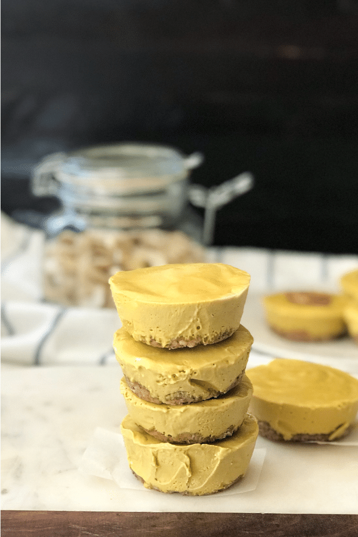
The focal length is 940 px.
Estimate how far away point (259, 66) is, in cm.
91.9
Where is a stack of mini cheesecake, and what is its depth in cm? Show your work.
Pixel: (185, 376)
Endpoints: (176, 265), (194, 494)
Span in the image = sqrt((194 - 176)^2 + (494 - 265)^2) = 230 px
Real span: about 10.1 cm
Distance = focal length * real span / span in the image = 940 * 10.1 / 230 = 41.3 cm
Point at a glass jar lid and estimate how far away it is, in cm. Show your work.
Pixel: (114, 169)
Endpoints: (34, 175), (200, 163)
Span in the image = sqrt((200 - 34)^2 + (175 - 163)^2) = 166 px
Real span: about 12.0 cm
Distance = focal length * real span / span in the image = 940 * 12.0 / 166 = 68.0 cm
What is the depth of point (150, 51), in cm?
91.4
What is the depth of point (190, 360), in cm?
40.7
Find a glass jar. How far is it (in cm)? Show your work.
Pixel: (114, 217)
Endpoints: (43, 275), (199, 154)
Span in the image = sqrt((199 - 43)^2 + (275 - 154)^2) = 197 px
Real span: about 14.4 cm
Distance = focal length * real span / span in the image = 940 * 14.4 / 197 = 68.7 cm
